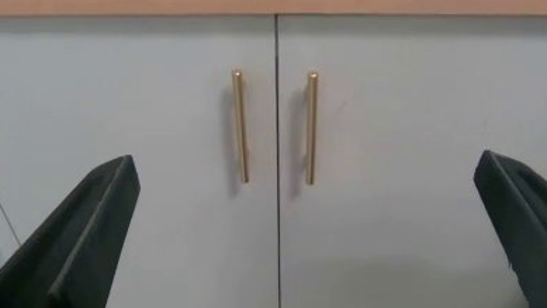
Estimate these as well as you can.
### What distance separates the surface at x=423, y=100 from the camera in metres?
0.519

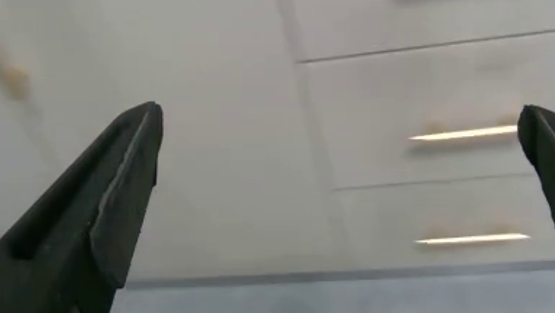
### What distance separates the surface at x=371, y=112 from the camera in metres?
0.600

